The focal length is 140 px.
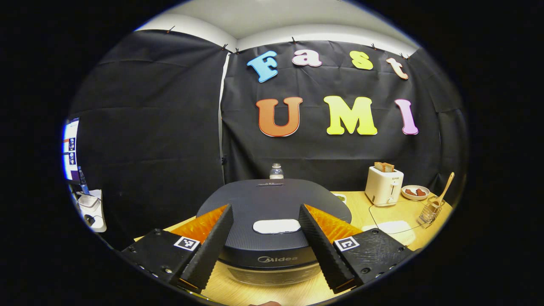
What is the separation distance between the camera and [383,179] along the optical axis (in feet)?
1.249

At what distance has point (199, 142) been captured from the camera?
80.2 cm

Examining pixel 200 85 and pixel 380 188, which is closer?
pixel 380 188

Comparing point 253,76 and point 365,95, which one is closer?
point 365,95

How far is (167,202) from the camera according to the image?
61.7cm

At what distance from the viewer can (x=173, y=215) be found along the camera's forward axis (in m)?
0.635

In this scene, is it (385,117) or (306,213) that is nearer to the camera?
(306,213)

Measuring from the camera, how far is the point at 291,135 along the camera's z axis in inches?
31.70

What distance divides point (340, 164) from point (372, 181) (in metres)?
0.254

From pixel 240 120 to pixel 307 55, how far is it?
76.2 centimetres

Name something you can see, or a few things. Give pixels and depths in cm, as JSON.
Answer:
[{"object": "rice cooker", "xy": [272, 204], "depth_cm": 18.9}]

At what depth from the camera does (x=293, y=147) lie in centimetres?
80.6

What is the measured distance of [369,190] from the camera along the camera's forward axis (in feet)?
1.636

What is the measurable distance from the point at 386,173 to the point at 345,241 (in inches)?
20.65

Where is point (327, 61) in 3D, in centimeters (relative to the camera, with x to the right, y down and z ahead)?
(39.6, -76.9, 69.0)

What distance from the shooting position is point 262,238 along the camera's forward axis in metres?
0.112

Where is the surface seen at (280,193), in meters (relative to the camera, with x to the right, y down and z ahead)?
(0.015, 0.075, 0.227)

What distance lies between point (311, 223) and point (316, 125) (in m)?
0.746
